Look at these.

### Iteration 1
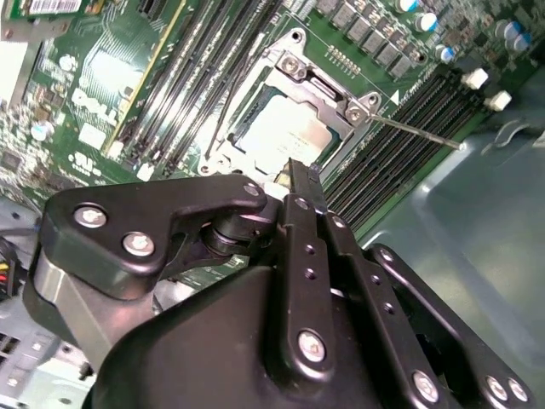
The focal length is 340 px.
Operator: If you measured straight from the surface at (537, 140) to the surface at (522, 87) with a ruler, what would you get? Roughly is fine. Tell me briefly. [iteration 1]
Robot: Around 0.04 m.

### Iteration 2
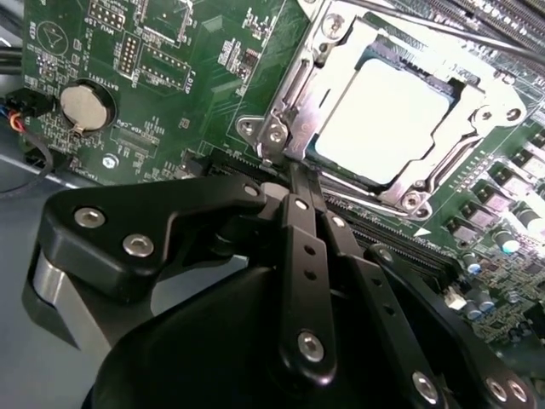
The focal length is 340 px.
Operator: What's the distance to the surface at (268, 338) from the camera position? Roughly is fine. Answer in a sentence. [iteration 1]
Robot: That's 0.07 m.
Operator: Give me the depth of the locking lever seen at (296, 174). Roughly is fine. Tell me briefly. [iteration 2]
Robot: Maybe 0.14 m.

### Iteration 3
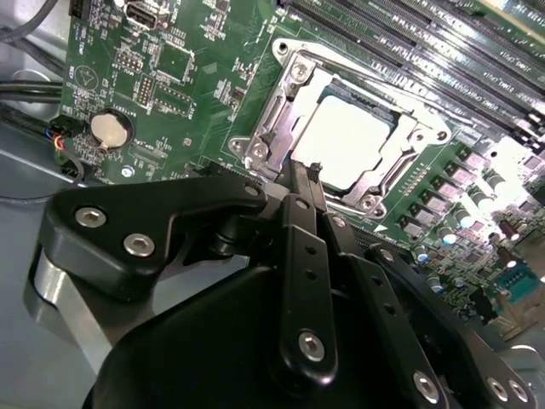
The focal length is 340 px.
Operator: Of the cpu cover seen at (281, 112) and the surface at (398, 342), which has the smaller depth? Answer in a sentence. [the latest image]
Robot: The closer one is the surface at (398, 342).
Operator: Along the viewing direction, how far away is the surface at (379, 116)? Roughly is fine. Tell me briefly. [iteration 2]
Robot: Close to 0.13 m.
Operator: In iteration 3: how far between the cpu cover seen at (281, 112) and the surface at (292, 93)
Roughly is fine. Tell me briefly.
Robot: About 0.01 m, straight-line.
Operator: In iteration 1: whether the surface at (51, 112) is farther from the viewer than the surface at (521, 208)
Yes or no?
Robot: Yes
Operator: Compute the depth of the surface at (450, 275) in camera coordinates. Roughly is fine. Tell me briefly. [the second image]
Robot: 0.18 m or so.
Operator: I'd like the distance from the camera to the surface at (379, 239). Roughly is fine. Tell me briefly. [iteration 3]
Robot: Roughly 0.22 m from the viewpoint.
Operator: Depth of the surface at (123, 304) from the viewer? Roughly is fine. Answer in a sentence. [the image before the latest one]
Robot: It's roughly 0.07 m from the lens.
